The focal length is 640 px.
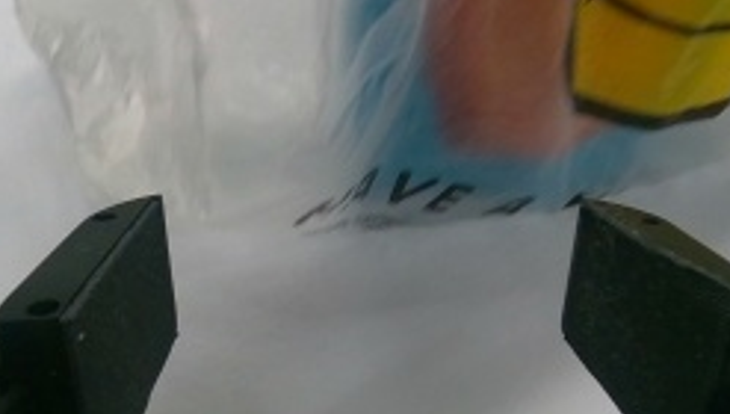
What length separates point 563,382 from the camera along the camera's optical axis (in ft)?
0.587

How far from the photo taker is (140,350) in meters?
0.092

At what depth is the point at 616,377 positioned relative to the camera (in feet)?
0.325

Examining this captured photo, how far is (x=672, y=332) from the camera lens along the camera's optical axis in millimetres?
87

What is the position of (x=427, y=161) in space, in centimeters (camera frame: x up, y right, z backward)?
(1.2, 1.7, -18.1)

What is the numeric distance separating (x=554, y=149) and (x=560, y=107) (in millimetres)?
15

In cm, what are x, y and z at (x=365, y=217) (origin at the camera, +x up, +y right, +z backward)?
(-0.3, 0.0, -20.1)

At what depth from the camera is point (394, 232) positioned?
211 mm

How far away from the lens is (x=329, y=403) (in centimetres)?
17.0

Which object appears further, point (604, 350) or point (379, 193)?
point (379, 193)

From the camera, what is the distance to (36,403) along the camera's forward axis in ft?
0.241

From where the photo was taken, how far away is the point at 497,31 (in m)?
0.160

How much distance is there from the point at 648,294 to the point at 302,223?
12.4cm

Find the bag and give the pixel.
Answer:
[217, 66]

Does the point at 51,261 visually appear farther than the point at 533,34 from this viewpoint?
No

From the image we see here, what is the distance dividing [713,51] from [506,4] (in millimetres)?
66

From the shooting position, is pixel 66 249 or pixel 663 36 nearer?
pixel 66 249
